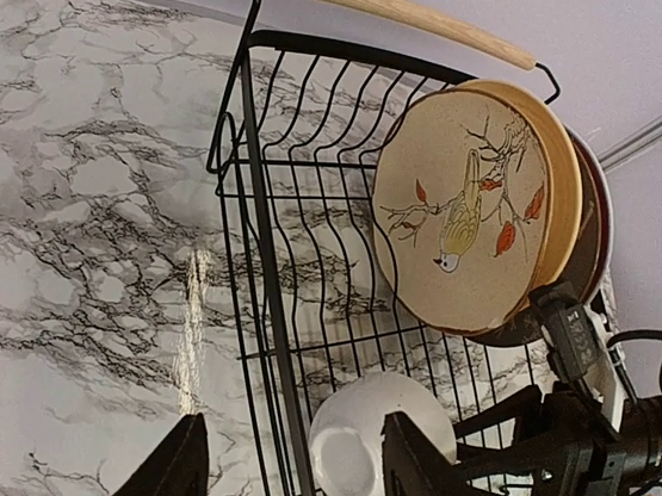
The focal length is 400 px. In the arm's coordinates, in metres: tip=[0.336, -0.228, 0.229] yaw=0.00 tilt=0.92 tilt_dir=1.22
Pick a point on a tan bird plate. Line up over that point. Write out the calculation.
Tan bird plate: pixel (463, 183)
Going straight down, the gripper lands at: (178, 404)
Gap right in the image ≈ 0.183 m
Gap up in the image ≈ 0.159 m
Image right, in the arm's axes = (cos(yaw), sin(yaw)) = (cos(0.00), sin(0.00)) = (1.000, 0.000)
Image up, in the arm's axes = (-sin(yaw), cos(yaw)) = (0.000, 1.000)
Move = gap right × image right + gap up × image up = 0.183 × (1.000, 0.000) + 0.159 × (0.000, 1.000) = (0.183, 0.159) m
Target = tip + move = (0.336, -0.228) + (0.183, 0.159) = (0.519, -0.069) m
Length of the move = √(0.183² + 0.159²) = 0.242 m
Lined up to begin with (within 0.02 m)? 0.242 ≥ 0.02, so no
